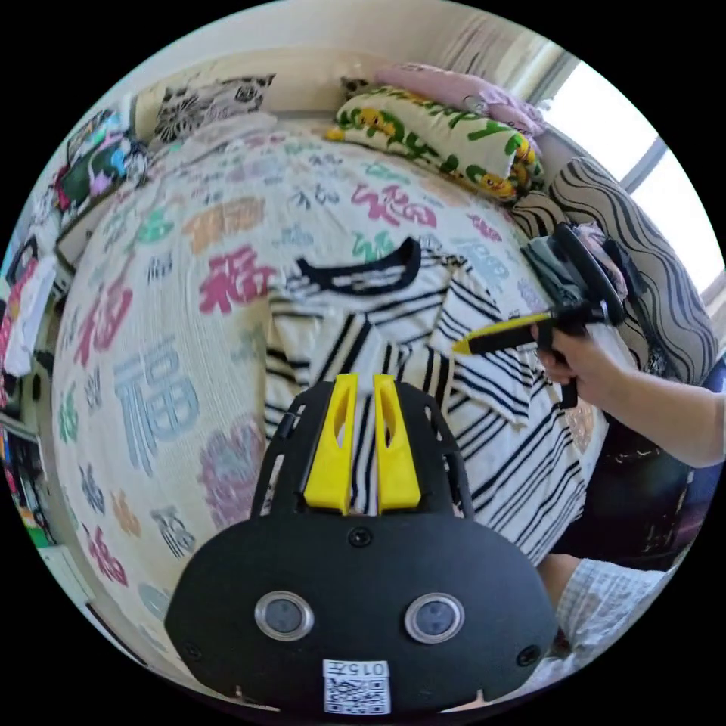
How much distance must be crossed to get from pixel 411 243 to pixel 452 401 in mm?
283

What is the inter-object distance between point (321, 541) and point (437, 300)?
0.36 meters

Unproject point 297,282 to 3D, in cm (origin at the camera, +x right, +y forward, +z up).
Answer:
(-10.5, 29.3, 13.2)

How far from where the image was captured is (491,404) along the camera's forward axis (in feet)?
0.97

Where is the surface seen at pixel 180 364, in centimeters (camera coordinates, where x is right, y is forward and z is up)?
(-25.6, 22.2, 0.7)

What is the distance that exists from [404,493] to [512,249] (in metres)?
0.78

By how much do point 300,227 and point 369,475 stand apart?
421mm

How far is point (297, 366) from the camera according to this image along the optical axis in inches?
9.98

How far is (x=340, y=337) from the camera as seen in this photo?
27.8 cm

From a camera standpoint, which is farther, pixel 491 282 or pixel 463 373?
pixel 491 282

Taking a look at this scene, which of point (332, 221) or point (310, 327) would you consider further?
point (332, 221)

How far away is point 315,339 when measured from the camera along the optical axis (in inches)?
10.64

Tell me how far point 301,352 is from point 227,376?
0.334 ft

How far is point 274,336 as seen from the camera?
260mm

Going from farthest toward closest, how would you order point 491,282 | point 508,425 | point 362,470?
point 491,282
point 508,425
point 362,470

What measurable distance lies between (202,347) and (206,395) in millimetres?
68

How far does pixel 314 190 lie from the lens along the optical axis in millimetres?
381

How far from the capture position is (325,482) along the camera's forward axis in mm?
66

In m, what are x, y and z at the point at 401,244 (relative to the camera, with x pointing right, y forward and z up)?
(0.064, 0.354, 0.235)

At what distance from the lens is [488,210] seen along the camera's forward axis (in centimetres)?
60.6

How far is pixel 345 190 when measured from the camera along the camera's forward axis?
40.5 centimetres

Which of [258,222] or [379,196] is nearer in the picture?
[258,222]

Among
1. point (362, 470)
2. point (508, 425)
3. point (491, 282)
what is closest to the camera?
point (362, 470)
